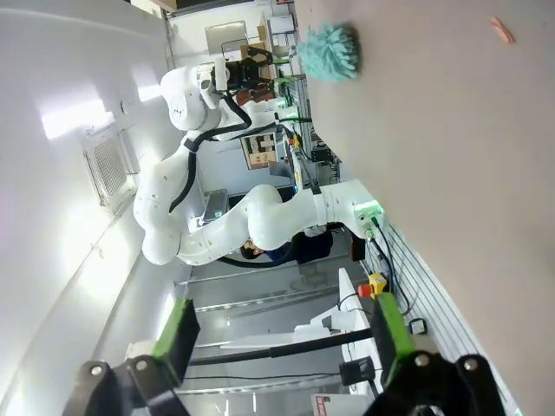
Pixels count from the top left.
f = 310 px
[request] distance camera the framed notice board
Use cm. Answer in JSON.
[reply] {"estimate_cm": 322.1}
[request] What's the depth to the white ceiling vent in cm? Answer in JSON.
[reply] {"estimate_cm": 296.0}
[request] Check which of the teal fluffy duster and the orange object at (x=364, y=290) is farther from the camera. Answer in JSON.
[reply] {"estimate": "orange object"}
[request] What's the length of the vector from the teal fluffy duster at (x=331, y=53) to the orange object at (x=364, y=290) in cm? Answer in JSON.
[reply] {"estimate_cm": 71.8}
